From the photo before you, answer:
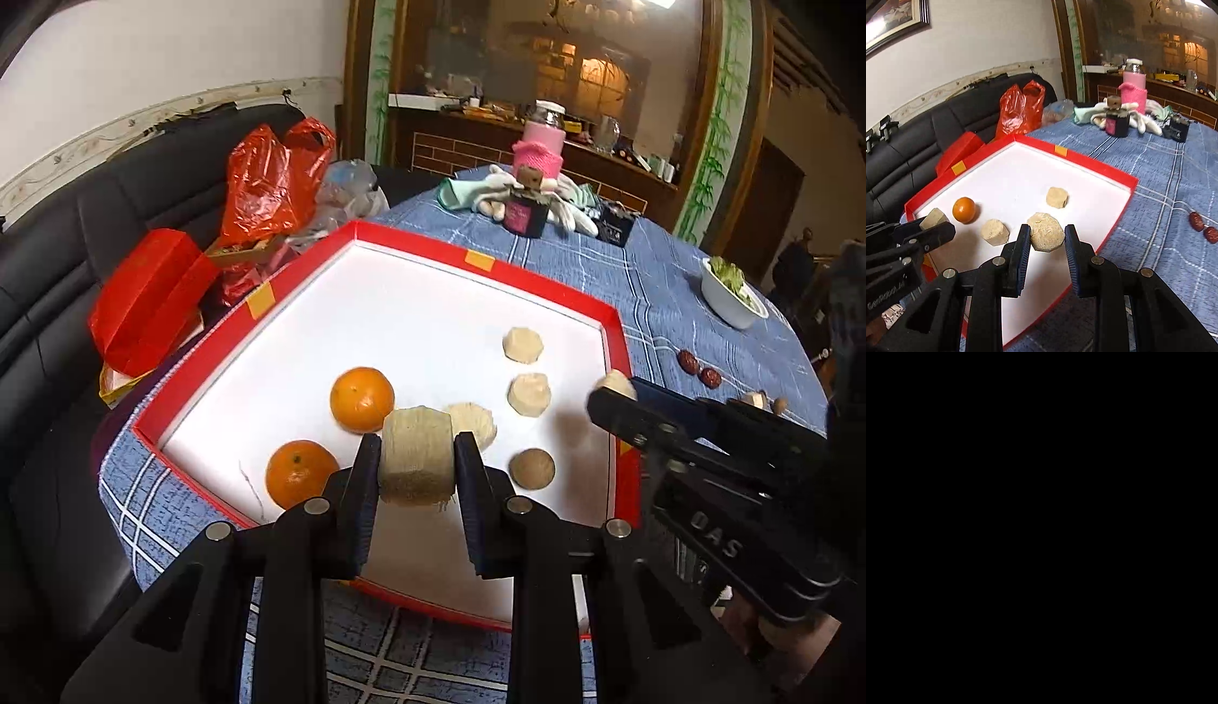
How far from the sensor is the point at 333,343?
0.22m

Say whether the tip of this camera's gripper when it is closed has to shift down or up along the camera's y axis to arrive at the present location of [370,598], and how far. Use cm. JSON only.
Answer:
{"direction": "down", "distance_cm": 6.8}

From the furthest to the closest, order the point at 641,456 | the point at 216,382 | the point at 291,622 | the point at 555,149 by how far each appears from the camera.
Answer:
the point at 555,149 > the point at 216,382 > the point at 641,456 > the point at 291,622

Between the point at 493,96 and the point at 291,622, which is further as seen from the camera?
the point at 493,96

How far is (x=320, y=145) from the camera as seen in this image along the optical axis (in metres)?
0.65

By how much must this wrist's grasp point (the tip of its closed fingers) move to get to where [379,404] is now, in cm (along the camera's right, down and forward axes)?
(-1.8, -1.1, 3.0)

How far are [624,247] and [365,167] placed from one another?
87.7cm

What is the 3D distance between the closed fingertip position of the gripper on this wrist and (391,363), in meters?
0.09

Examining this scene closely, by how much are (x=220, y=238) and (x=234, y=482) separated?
75.1 centimetres

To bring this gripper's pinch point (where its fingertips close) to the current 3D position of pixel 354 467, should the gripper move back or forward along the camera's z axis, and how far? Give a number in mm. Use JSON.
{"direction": "back", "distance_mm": 36}

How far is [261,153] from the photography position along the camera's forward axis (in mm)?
649

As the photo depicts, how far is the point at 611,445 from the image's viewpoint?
0.604 ft

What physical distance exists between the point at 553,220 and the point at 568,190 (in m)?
0.18

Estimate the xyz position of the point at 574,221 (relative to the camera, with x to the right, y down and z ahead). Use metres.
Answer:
(0.223, -0.188, 0.409)

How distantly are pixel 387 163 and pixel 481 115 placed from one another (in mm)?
527

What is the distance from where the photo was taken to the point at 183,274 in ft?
1.82

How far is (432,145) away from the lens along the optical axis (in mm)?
1177

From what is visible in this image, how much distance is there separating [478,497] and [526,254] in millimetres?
338

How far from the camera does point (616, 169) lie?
0.92 meters

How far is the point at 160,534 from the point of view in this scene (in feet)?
0.37

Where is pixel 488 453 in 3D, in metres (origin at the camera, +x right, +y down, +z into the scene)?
(0.039, 0.054, 0.176)

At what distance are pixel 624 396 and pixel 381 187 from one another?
3.719 feet

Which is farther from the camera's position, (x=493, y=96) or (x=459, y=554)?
(x=493, y=96)

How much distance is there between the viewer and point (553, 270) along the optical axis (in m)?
0.34

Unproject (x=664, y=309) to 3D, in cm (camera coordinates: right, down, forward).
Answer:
(29.8, -5.6, 31.9)

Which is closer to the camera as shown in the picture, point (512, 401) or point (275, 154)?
point (512, 401)

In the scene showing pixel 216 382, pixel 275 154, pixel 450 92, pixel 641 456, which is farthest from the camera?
pixel 450 92
